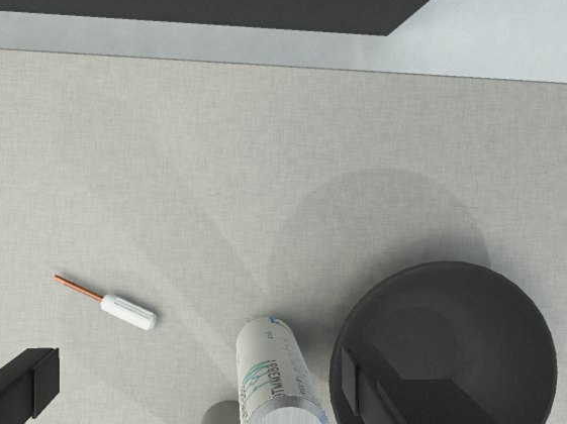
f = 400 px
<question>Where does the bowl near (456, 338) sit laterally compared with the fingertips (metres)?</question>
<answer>right: 0.210 metres</answer>
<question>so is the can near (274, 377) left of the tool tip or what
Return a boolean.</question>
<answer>false</answer>
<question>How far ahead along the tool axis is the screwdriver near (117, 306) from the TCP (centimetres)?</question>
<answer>18.6 centimetres</answer>
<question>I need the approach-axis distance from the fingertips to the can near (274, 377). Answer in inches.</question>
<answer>3.9 inches</answer>
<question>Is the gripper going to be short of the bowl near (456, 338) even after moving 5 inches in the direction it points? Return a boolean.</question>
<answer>true</answer>
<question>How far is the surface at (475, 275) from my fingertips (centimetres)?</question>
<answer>26.8 centimetres</answer>
